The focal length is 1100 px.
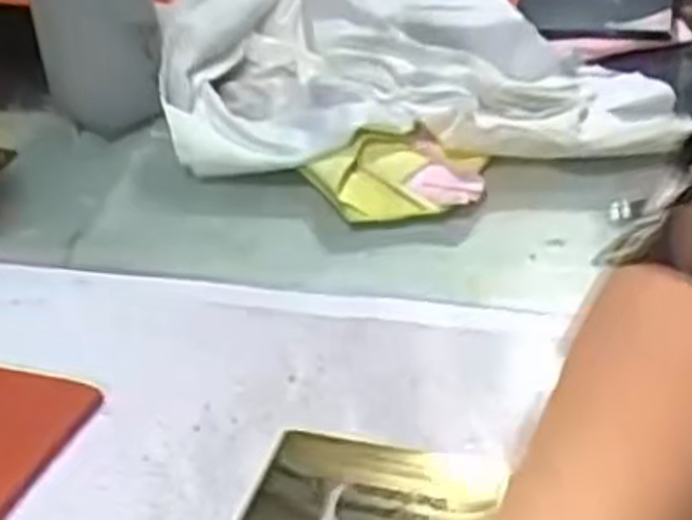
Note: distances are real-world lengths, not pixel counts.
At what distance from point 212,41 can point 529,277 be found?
10.42 inches

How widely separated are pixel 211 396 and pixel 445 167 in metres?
0.18

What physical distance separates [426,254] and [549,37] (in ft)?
0.65

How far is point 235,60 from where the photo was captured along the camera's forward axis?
0.64 metres

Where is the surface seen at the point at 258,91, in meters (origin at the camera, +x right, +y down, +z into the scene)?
(-0.050, -0.096, 0.632)

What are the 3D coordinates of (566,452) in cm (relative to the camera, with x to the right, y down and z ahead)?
(5.8, 5.1, 28.7)

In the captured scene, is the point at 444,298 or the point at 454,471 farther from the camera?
the point at 444,298

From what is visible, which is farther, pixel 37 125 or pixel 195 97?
pixel 37 125

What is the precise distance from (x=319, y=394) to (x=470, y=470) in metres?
0.07

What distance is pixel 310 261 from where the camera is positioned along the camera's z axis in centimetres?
51.4

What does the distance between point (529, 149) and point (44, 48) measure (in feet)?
0.92

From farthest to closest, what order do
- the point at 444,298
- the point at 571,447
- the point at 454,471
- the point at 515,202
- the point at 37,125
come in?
the point at 37,125 → the point at 515,202 → the point at 444,298 → the point at 454,471 → the point at 571,447

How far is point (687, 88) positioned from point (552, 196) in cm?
15.9

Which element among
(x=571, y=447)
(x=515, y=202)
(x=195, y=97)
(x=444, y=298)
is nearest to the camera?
(x=571, y=447)

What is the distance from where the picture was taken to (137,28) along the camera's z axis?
1.945ft

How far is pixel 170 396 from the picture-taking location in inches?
17.27

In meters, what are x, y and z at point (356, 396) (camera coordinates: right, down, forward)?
(0.004, 0.053, 0.430)

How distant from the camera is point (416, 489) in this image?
389mm

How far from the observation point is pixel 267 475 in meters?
0.40

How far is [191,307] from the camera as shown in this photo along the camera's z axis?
0.49 metres

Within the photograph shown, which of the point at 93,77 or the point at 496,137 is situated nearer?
the point at 496,137

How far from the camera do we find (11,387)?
454mm

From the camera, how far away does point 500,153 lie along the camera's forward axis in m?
0.56
